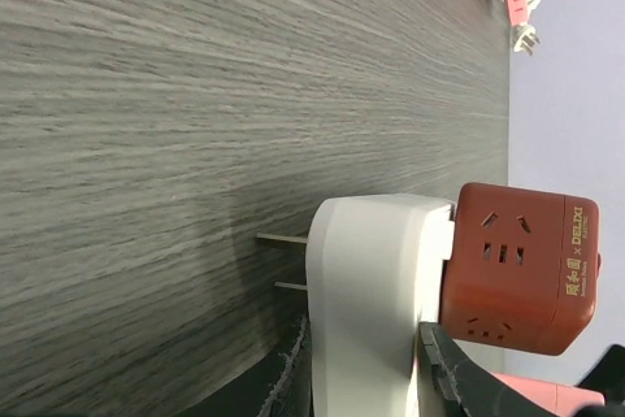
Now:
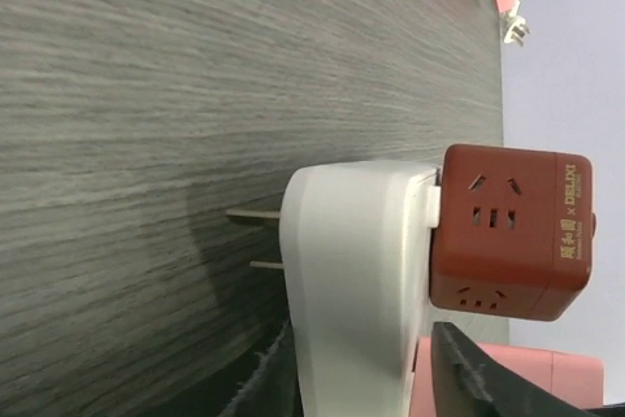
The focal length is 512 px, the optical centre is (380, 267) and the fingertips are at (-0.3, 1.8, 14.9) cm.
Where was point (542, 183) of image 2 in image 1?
[550, 223]
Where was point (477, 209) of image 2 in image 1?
[488, 245]
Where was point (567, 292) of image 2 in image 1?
[571, 328]
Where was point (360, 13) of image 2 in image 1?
[380, 44]
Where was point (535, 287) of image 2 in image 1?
[541, 322]
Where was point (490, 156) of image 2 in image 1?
[502, 195]
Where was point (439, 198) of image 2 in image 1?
[453, 232]
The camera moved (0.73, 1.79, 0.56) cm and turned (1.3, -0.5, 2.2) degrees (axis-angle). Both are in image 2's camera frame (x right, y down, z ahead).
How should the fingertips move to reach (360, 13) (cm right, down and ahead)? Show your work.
Same point in image 1: (380, 44)
Lens distortion: small
With the camera's turn undone = (380, 44) rotated by (-1.3, 0.5, -2.2) degrees = (376, 58)
Disparity in y = 58 - 13 = 45 px
Pixels from centre = 58 - 267 = -209 px
Depth = (focal length · move down - pixels from centre · move ahead) / disparity = (512 · 1.79 - (-209) · 0.56) / 45 = (916.48 - (-117.04)) / 45 = 1033.52 / 45 = 23.0 cm
Right of the camera = (x - centre x) · depth / focal length = (360 - 380) · 23.0 / 512 = -0.9 cm
Down from the camera = (y - centre y) · depth / focal length = (13 - 267) · 23.0 / 512 = -11.4 cm
From the fingertips = (right, down, depth) - fingertips = (-0.9, -11.4, 23.0) - (-0.3, 1.8, 14.9) = (-0.6, -13.2, 8.1) cm
Is that point where the fingertips would close? no
